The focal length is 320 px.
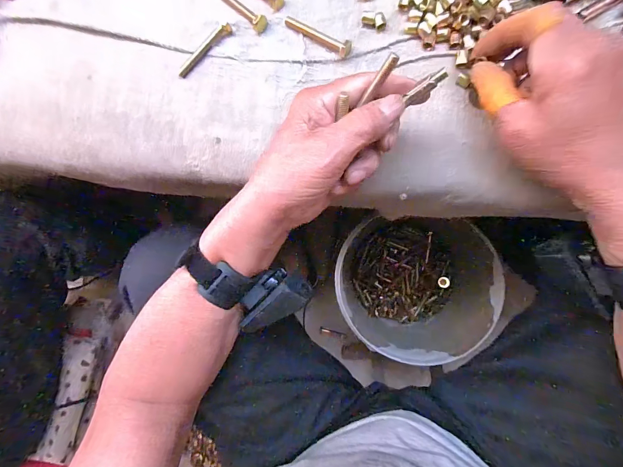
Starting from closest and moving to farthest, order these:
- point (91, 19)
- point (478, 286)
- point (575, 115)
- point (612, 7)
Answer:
1. point (575, 115)
2. point (612, 7)
3. point (91, 19)
4. point (478, 286)

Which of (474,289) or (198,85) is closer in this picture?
(198,85)

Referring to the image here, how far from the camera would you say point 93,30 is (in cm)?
31.2

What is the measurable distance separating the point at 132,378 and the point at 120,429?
3.5 centimetres

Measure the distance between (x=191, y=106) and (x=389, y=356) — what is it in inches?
18.71

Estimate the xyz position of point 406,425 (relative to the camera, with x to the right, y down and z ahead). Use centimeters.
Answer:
(10.1, 20.3, 35.0)

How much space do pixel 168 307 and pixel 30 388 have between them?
0.484m

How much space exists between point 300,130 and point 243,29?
160 millimetres

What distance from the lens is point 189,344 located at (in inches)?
10.34

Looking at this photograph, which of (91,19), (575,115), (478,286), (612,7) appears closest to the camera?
(575,115)

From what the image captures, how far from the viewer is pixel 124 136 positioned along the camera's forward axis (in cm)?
31.3

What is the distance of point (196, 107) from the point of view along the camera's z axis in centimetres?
29.9

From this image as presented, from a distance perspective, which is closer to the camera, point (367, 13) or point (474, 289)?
point (367, 13)

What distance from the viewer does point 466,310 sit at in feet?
2.243

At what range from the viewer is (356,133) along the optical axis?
197 millimetres

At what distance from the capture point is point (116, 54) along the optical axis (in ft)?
1.007

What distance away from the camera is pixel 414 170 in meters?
0.278

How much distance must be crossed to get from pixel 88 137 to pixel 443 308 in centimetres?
68.8

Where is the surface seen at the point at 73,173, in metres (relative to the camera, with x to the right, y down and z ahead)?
(-0.253, -0.064, 0.343)

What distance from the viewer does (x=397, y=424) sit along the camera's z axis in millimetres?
349

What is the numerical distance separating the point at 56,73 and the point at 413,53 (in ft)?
1.135

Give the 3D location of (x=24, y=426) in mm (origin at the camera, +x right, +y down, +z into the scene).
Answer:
(-465, 312, 541)

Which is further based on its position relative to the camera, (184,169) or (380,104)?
(184,169)
